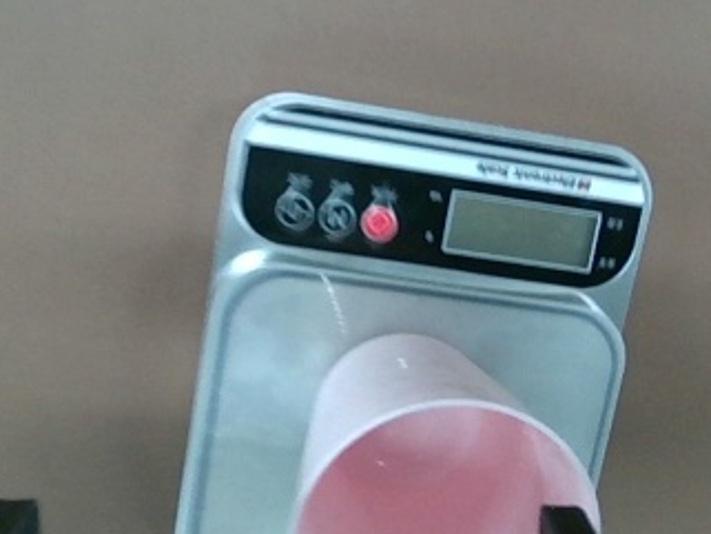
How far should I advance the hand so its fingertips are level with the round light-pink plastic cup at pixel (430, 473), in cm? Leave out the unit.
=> 12.6
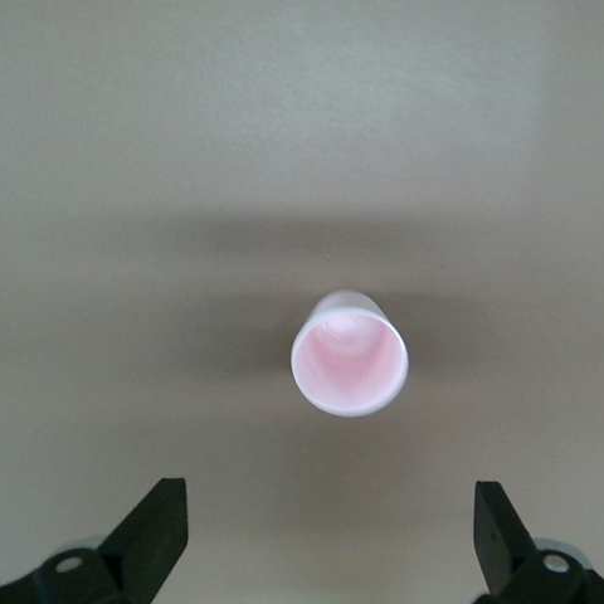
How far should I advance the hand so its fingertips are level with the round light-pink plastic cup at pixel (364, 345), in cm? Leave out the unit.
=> 23.5
